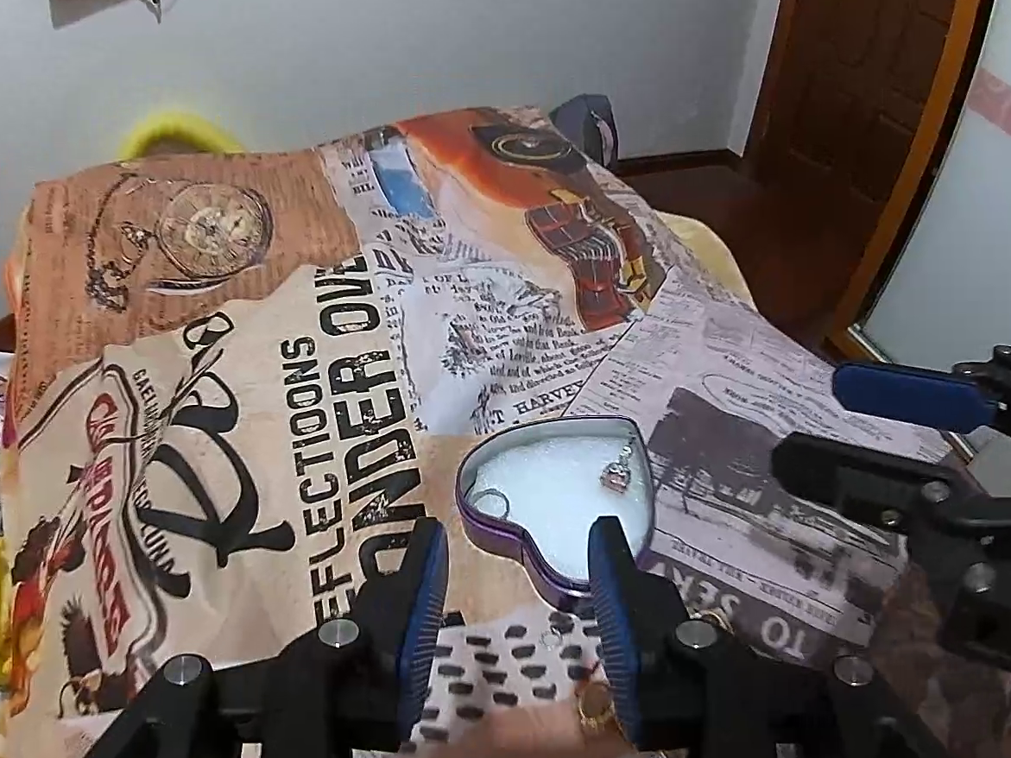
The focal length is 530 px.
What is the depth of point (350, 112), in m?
1.174
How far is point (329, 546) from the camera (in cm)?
24.7
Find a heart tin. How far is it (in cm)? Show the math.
Pixel: (552, 501)
Edge pixels: (465, 531), (653, 501)
Size in pixels = sqrt((653 - 465)^2 + (531 - 501)^2) = 190 px
Real size ≈ 9.3 cm
Depth = focal length * real size / size in pixels = 530 * 9.3 / 190 = 25.9 cm
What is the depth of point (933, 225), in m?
0.863
